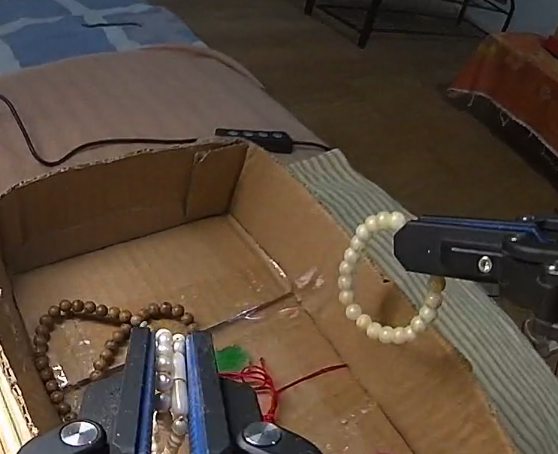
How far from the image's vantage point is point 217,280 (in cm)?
27.4

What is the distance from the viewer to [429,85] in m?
1.602

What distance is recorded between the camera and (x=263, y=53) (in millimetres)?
1397

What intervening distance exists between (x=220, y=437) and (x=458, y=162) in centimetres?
127.8

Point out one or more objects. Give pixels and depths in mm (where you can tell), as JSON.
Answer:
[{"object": "green pendant", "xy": [233, 360], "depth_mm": 236}, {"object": "white pearl necklace", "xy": [169, 383]}, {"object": "open cardboard box", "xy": [121, 195], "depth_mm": 251}, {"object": "bracelet", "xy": [379, 277]}]

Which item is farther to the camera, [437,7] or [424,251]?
[437,7]

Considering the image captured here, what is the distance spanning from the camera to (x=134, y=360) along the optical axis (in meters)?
0.101

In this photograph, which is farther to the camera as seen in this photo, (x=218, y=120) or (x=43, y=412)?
(x=218, y=120)

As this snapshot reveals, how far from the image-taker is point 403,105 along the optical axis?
139.3 cm

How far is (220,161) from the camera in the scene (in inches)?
11.05

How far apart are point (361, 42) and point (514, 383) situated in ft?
5.193

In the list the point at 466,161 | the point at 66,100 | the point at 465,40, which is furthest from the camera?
the point at 465,40

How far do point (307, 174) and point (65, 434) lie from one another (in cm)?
33.1

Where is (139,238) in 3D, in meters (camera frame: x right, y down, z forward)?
(-0.087, 0.007, 0.279)

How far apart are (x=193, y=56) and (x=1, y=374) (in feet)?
1.368

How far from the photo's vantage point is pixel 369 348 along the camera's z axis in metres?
0.251

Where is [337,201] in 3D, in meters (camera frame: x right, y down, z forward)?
(0.047, -0.020, 0.366)

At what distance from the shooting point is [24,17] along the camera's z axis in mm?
520
